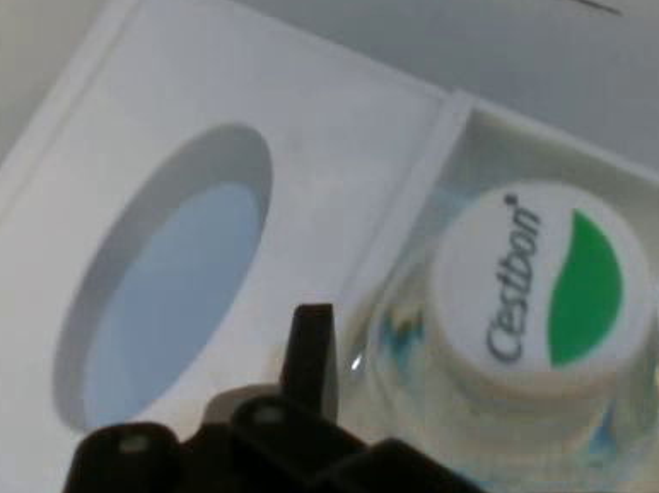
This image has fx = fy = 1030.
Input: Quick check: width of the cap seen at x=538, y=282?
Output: For the cap seen at x=538, y=282, the width is 32 millimetres.
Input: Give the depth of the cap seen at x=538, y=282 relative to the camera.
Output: In this image, the depth of the cap seen at x=538, y=282 is roughly 149 millimetres.
